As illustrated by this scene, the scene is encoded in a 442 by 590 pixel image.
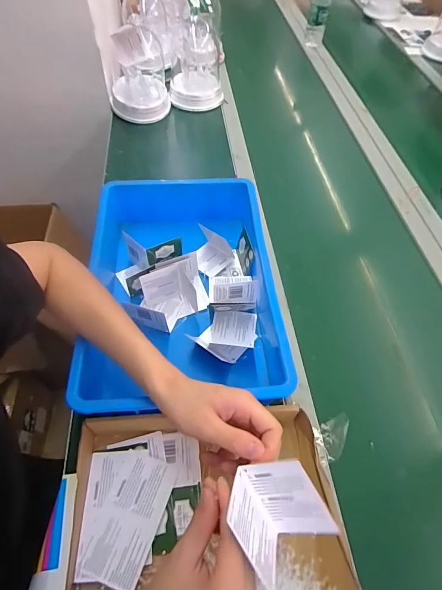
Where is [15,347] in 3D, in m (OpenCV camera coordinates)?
(-0.577, 0.148, 0.972)

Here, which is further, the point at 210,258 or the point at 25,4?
the point at 25,4

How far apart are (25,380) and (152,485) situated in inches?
28.29

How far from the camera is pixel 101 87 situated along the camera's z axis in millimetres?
897

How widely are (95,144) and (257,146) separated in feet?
4.605

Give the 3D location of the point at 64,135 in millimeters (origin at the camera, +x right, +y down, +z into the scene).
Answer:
(-447, -454, 984)

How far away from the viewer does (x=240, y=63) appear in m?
1.990

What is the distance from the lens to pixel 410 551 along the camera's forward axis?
0.523 metres

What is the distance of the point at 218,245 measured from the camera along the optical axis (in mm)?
655

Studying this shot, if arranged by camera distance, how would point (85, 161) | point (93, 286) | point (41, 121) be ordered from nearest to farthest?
point (93, 286), point (41, 121), point (85, 161)

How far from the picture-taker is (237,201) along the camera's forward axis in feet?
2.137

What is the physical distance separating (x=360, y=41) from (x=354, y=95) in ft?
2.608

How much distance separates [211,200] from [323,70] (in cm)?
83.2

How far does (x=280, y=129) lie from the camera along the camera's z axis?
2.087 meters

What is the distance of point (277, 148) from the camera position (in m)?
2.110

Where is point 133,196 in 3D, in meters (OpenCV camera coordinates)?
(-0.162, -0.182, 0.637)

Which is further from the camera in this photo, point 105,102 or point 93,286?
point 105,102

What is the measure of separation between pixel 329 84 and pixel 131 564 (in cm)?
129.2

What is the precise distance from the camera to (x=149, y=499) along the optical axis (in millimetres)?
406

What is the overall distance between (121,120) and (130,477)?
855 mm

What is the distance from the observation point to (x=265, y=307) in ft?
1.866

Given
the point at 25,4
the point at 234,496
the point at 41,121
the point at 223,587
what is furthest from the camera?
the point at 41,121

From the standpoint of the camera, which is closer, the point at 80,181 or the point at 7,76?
the point at 7,76
